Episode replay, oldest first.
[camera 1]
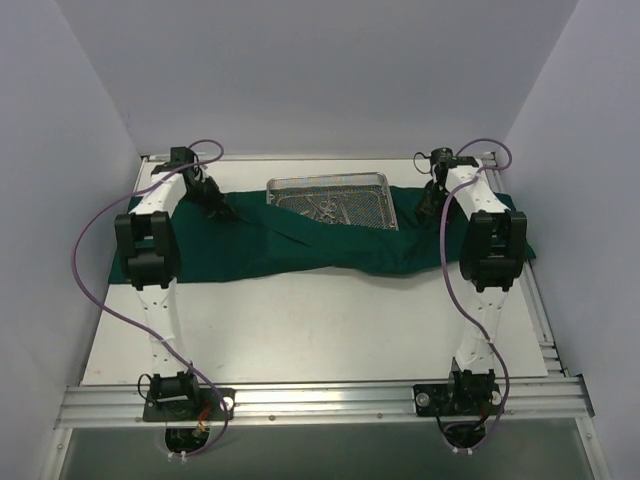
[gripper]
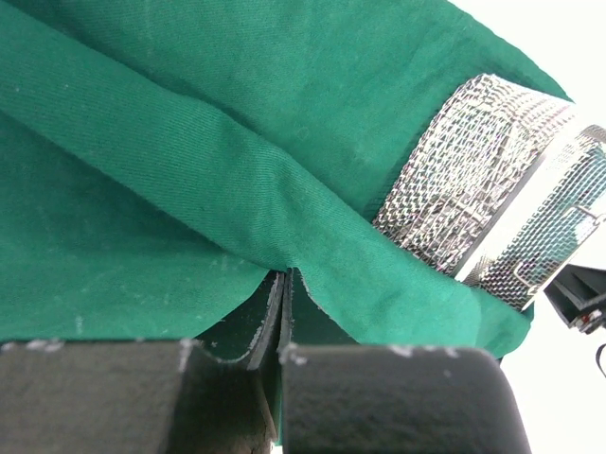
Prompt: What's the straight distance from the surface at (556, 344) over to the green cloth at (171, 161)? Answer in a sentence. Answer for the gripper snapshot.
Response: The vector from the surface at (556, 344) to the green cloth at (171, 161) has a length of 91.8cm.

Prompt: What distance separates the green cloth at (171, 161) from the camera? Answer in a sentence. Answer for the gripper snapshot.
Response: Measured from the camera, the green cloth at (171, 161) is 11.8cm away.

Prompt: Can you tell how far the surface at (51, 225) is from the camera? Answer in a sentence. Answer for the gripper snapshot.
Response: The z-distance from the camera to the surface at (51, 225) is 11.9cm.

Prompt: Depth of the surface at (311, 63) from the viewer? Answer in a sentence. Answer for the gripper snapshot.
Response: In camera coordinates, the surface at (311, 63) has a depth of 14.2cm.

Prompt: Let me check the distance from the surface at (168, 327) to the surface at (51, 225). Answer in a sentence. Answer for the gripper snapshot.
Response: The surface at (51, 225) lies at a distance from the surface at (168, 327) of about 6.6cm.

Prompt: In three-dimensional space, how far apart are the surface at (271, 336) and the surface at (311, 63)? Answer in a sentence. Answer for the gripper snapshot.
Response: The straight-line distance between the surface at (271, 336) and the surface at (311, 63) is 10.7cm.

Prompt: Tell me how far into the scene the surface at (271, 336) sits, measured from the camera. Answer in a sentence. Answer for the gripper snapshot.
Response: The camera is separated from the surface at (271, 336) by 8.1cm.

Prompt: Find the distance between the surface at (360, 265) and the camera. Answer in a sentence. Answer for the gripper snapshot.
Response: Measured from the camera, the surface at (360, 265) is 17.3cm away.

